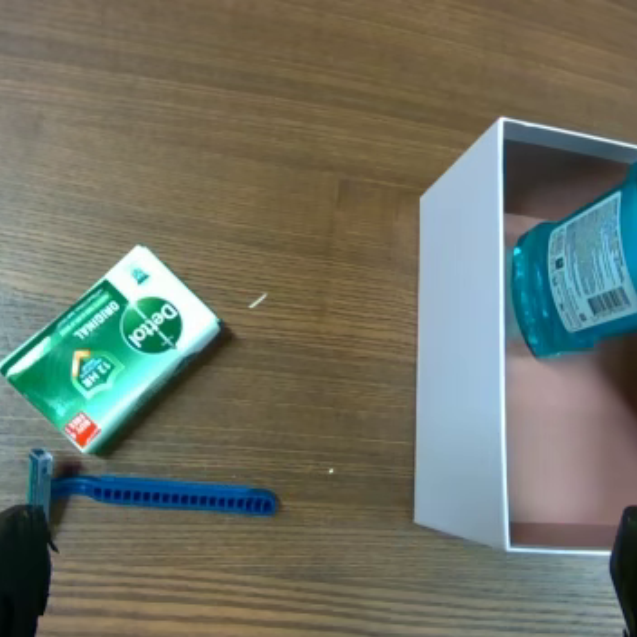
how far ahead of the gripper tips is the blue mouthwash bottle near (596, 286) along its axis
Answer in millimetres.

Around 193 mm forward.

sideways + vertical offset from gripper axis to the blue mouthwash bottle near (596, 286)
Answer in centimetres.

It's 12.8 cm to the right and 3.5 cm down.

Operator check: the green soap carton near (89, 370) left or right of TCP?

Left, judging by the image.

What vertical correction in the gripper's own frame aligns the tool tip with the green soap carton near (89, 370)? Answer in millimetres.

The TCP, moving up or down in gripper coordinates to center on the green soap carton near (89, 370), needs to go 61 mm down.

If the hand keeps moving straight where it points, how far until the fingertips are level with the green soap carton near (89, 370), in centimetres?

About 15.7 cm, forward only.

